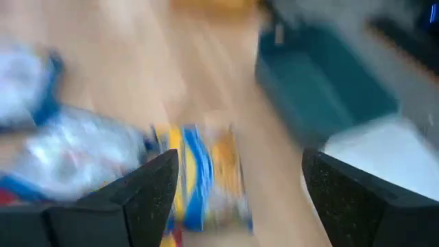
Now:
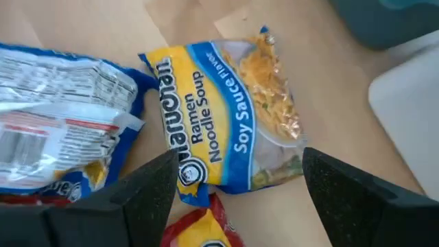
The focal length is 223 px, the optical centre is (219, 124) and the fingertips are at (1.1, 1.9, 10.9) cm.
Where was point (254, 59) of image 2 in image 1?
[221, 141]
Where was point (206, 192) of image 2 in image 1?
[173, 226]
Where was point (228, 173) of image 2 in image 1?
[189, 211]
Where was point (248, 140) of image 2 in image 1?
[206, 188]
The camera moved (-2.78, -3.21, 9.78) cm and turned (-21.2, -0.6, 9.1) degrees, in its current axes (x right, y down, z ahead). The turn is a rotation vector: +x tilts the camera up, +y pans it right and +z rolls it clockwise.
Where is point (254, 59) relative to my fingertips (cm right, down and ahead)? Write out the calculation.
Same point in image 1: (221, 141)
Lens distortion: small
Corrected for the turn = (221, 141) rotated by (21.2, 0.6, -9.1) degrees = (219, 56)
Parallax in x = 219 - 254 = -35 px
Pixels from centre = 219 - 219 = 0 px
Depth = (focal length * move right - pixels from centre * move ahead) / parallax = (223 * (-2.78) - 0 * 9.78) / (-35) = (-619.94 - 0) / (-35) = -619.94 / (-35) = 17.7 cm
Right of the camera = (x - centre x) * depth / focal length = (254 - 219) * 17.7 / 223 = 2.8 cm
Down from the camera = (y - centre y) * depth / focal length = (59 - 124) * 17.7 / 223 = -5.2 cm
Offset = (right, down, depth) - fingertips = (2.8, -5.2, 17.7) - (1.1, 1.9, 10.9) = (1.7, -7.1, 6.8) cm
Between the fingers? no
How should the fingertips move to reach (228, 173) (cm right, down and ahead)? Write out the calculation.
Same point in image 1: (189, 211)
Lens distortion: small
Corrected for the turn = (189, 211) rotated by (21.2, 0.6, -9.1) degrees = (200, 128)
Parallax in y = 128 - 173 = -45 px
Pixels from centre = 128 - 124 = 4 px
Depth = (focal length * move down - pixels from centre * move ahead) / parallax = (223 * (-3.21) - 4 * 9.78) / (-45) = (-715.83 - 39.12) / (-45) = -754.95 / (-45) = 16.8 cm
Right of the camera = (x - centre x) * depth / focal length = (228 - 219) * 16.8 / 223 = 0.7 cm
Down from the camera = (y - centre y) * depth / focal length = (173 - 124) * 16.8 / 223 = 3.7 cm
Offset = (right, down, depth) - fingertips = (0.7, 3.7, 16.8) - (1.1, 1.9, 10.9) = (-0.4, 1.8, 5.9) cm
Between the fingers? no
